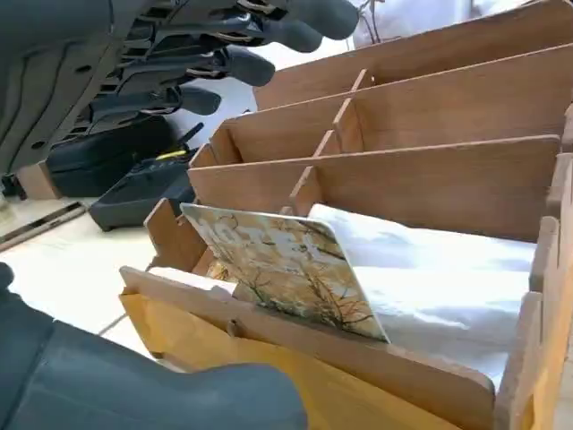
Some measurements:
Query: Which is nearer to the camera, would you say: the patterned card at (286, 269) or point (256, 192)? Return JSON.
Result: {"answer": "patterned card at (286, 269)"}
Query: Which is nearer to the camera, would you say: point (180, 307) or point (265, 280)? Return JSON.
Result: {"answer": "point (265, 280)"}
Query: Which is nearer to the camera, would you say: point (226, 227) or point (354, 240)? Return JSON.
Result: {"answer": "point (226, 227)"}
Query: Which is nearer to the camera, would you say: point (361, 210) or point (242, 228)? Return JSON.
Result: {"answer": "point (242, 228)"}
Query: Straight-line distance, the patterned card at (286, 269) to point (354, 240)? I need it in millimeters. No need to be exact. Return JSON.
Result: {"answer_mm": 66}
Query: How long would a straight line from point (242, 228) to point (180, 307) be? I need it in millimeters. No need to be exact. Return JSON.
Result: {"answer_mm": 97}
